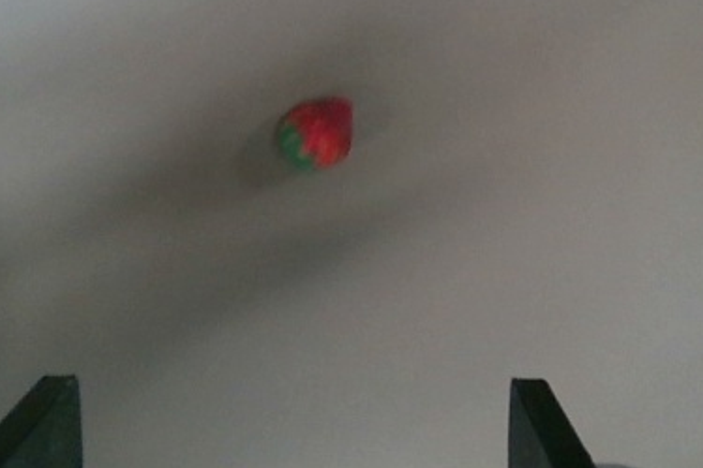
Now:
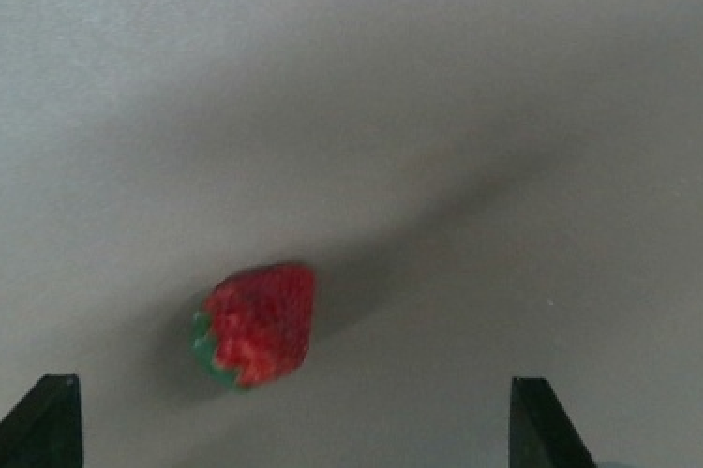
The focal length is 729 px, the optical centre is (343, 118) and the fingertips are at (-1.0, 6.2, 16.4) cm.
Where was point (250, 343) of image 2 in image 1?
[324, 139]
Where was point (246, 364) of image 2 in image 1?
[320, 154]
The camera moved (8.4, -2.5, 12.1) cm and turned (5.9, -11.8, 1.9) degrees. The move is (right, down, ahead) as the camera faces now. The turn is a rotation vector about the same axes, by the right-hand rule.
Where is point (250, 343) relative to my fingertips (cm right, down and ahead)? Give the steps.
Same point in image 1: (324, 139)
Lens distortion: small
Corrected for the turn = (324, 139) rotated by (-5.9, 11.8, -1.9) degrees = (478, 214)
Parallax in x = 478 − 250 = 228 px
Pixels from centre = 478 − 343 = 135 px
Depth = (focal length × move right − pixels from centre × move ahead) / parallax = (729 × 8.4 − 135 × 12.1) / 228 = (6123.6 − 1633.5) / 228 = 4490.1 / 228 = 19.7 cm
Right of the camera = (x − centre x) × depth / focal length = (250 − 343) × 19.7 / 729 = -2.5 cm
Down from the camera = (y − centre y) × depth / focal length = (343 − 118) × 19.7 / 729 = 6.1 cm
From the fingertips = (right, down, depth) − fingertips = (-2.5, 6.1, 19.7) − (-1.0, 6.2, 16.4) = (-1.5, -0.1, 3.3) cm
Between the fingers? no
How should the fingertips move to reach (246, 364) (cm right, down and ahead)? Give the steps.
Same point in image 1: (320, 154)
Lens distortion: small
Corrected for the turn = (320, 154) rotated by (-5.9, 11.8, -1.9) degrees = (475, 230)
Parallax in x = 475 − 246 = 229 px
Pixels from centre = 475 − 343 = 132 px
Depth = (focal length × move right − pixels from centre × move ahead) / parallax = (729 × 8.4 − 132 × 12.1) / 229 = (6123.6 − 1597.2) / 229 = 4526.4 / 229 = 19.8 cm
Right of the camera = (x − centre x) × depth / focal length = (246 − 343) × 19.8 / 729 = -2.6 cm
Down from the camera = (y − centre y) × depth / focal length = (364 − 118) × 19.8 / 729 = 6.7 cm
From the fingertips = (right, down, depth) − fingertips = (-2.6, 6.7, 19.8) − (-1.0, 6.2, 16.4) = (-1.6, 0.5, 3.4) cm
Between the fingers? no
